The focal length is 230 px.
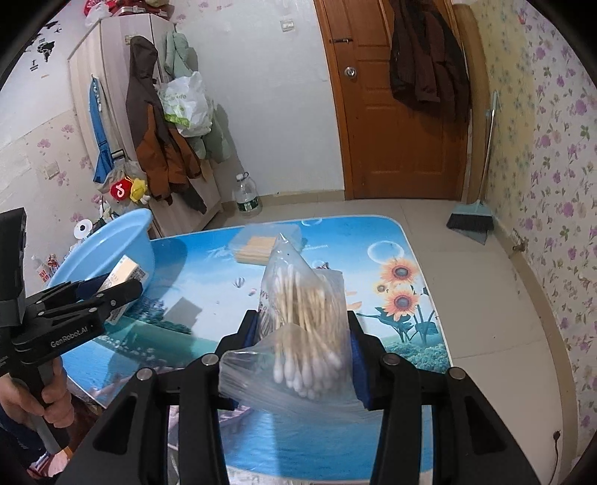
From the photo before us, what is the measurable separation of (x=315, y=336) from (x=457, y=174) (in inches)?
67.79

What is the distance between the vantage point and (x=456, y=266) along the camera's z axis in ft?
3.049

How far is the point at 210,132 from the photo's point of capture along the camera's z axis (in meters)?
1.141

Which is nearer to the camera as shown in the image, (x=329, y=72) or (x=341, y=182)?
(x=329, y=72)

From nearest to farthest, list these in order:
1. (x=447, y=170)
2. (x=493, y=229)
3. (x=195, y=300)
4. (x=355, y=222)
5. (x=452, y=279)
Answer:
(x=195, y=300), (x=355, y=222), (x=452, y=279), (x=493, y=229), (x=447, y=170)

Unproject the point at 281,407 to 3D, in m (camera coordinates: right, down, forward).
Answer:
(-0.007, 0.056, 0.071)

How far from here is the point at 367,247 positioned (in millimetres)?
304

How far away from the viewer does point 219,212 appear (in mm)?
1805

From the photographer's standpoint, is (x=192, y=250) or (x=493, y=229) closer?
(x=192, y=250)

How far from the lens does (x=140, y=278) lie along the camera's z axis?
181 millimetres

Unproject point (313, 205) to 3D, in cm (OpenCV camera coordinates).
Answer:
(10.5, -36.0, 160.4)

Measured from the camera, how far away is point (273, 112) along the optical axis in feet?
4.196

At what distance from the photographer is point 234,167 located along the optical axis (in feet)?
5.197

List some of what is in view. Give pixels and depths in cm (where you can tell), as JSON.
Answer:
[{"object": "water bottle", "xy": [246, 196]}, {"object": "table", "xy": [403, 261], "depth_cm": 26.9}, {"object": "blue basin", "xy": [108, 243], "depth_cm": 35.5}, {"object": "broom", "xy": [472, 218], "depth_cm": 102.7}]

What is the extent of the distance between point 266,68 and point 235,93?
273 millimetres

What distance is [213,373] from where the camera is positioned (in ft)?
0.218

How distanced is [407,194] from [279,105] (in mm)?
1069

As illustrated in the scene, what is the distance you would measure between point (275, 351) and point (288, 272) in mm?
51
